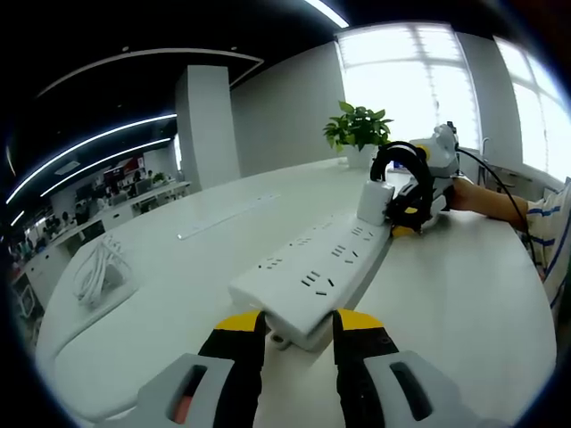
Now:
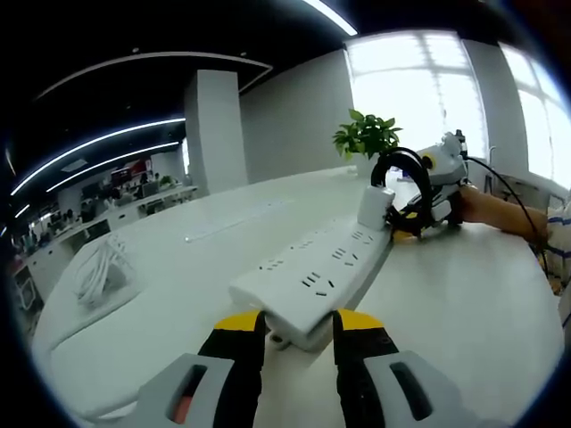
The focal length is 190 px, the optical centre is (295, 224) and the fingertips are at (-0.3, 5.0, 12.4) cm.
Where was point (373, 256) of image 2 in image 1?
[373, 252]
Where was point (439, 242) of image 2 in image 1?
[437, 236]
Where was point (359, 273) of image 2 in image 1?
[359, 271]
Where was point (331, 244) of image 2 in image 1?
[330, 241]
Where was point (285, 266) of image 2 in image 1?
[284, 264]
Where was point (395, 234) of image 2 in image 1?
[395, 229]
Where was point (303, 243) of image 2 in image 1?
[302, 240]
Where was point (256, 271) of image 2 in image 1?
[255, 270]
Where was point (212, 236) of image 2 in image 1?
[204, 232]
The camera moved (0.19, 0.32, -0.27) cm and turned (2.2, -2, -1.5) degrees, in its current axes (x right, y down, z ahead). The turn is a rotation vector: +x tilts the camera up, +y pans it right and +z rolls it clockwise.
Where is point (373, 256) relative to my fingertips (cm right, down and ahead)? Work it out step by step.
Match in image 1: (373, 252)
Lens distortion: small
Without the rotation = (373, 252) rotated by (-2.2, 2, 1.5) degrees = (381, 262)
Parallax in x = 381 − 373 = 8 px, too small to triangulate
Estimated depth ≈ 18.5 cm
Right of the camera ≈ 8.2 cm
Down from the camera ≈ 3.3 cm
From the fingertips = (right, down, depth) − fingertips = (8.2, 3.3, 18.5) − (-0.3, 5.0, 12.4) = (8.5, -1.7, 6.1) cm
Between the fingers? no
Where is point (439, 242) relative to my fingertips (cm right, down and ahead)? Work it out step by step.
Match in image 1: (437, 236)
Lens distortion: too large to triangulate
Estimated depth ≈ 21.4 cm
Right of the camera ≈ 20.8 cm
Down from the camera ≈ 2.6 cm
From the fingertips = (right, down, depth) − fingertips = (20.8, 2.6, 21.4) − (-0.3, 5.0, 12.4) = (21.1, -2.4, 9.0) cm
Between the fingers? no
